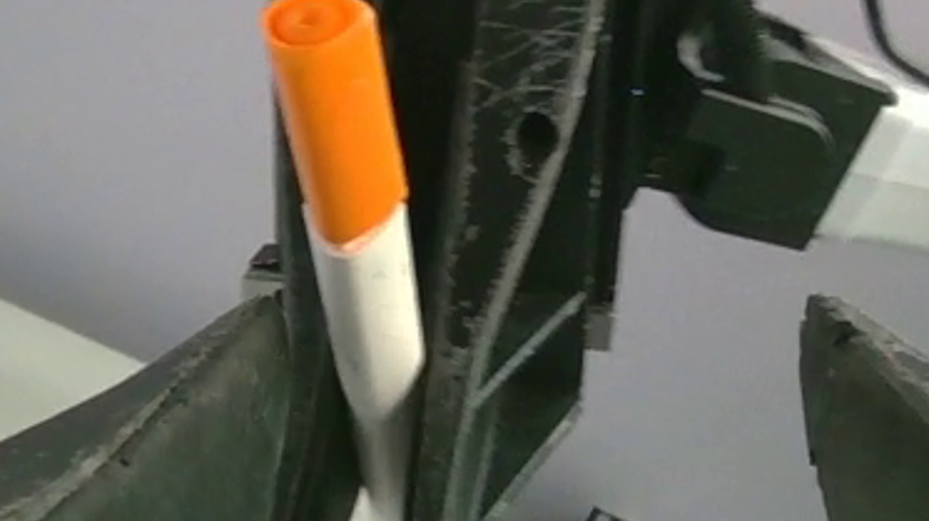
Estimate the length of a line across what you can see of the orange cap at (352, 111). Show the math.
Real size ≈ 1.2 cm
Opposite edges: (286, 124), (391, 104)
Apparent size = sqrt((391 - 286)^2 + (124 - 104)^2) = 107 px
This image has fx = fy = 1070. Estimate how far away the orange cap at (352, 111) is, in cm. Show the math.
Depth = focal length * real size / apparent size = 1070 * 1.2 / 107 = 12.0 cm
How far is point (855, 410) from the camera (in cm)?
12.2
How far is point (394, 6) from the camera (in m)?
0.192
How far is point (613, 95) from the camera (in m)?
0.215
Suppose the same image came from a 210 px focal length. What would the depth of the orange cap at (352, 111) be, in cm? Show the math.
Depth = focal length * real size / apparent size = 210 * 1.2 / 107 = 2.4 cm
